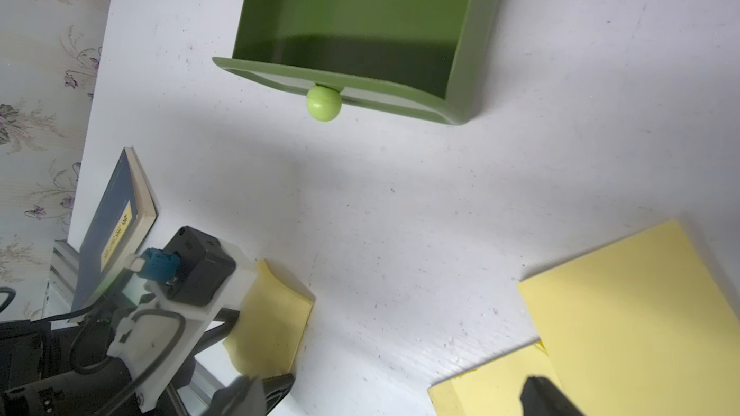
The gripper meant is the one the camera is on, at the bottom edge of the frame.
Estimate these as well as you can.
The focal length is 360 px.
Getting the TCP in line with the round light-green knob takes 4.0cm left and 3.8cm up.
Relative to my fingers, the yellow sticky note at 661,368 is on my right.
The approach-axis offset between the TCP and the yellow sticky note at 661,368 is 4.8cm.
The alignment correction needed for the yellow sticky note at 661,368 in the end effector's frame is 12.4cm right and 4.9cm down.
